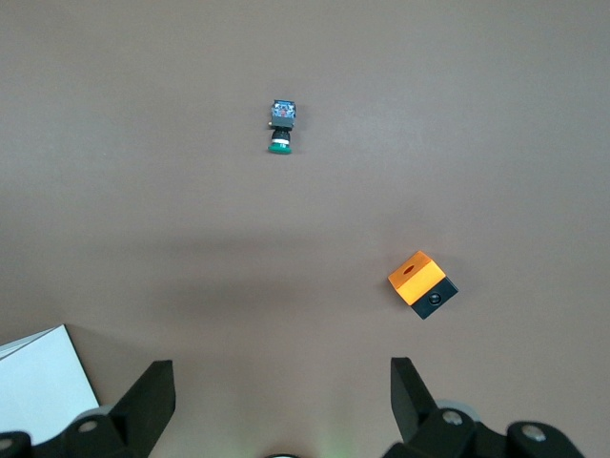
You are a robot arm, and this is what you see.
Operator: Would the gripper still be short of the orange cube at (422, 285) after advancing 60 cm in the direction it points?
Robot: nope
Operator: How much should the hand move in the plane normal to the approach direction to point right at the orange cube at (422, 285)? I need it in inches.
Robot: The in-plane displacement from the gripper axis to the orange cube at (422, 285) amounts to 7.4 in to the right and 2.7 in down.
